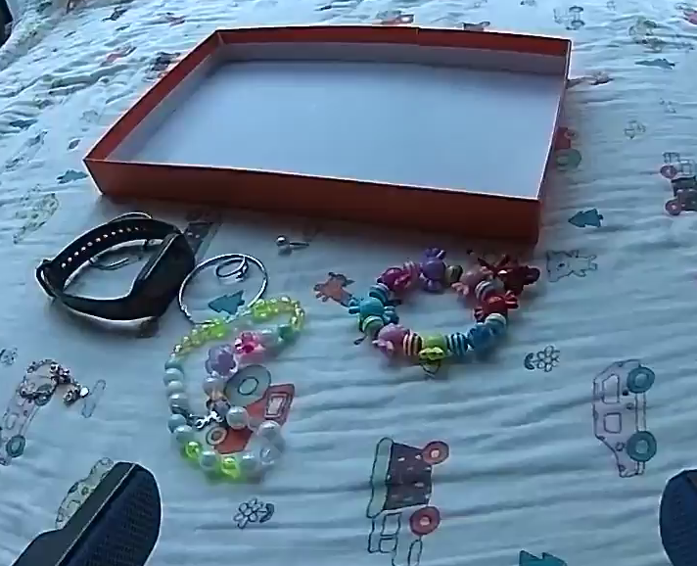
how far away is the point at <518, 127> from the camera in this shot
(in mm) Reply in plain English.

The point at <518, 127> appears at a camera distance of 369 millimetres.

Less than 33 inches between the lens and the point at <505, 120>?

Yes.

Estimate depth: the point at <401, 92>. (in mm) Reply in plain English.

The range from the camera to the point at <401, 92> is 419 millimetres.

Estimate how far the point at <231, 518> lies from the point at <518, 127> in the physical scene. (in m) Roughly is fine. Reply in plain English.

The direct distance between the point at <518, 127> and the point at <231, 518> works out to 0.29 metres.

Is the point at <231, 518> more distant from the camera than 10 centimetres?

Yes.

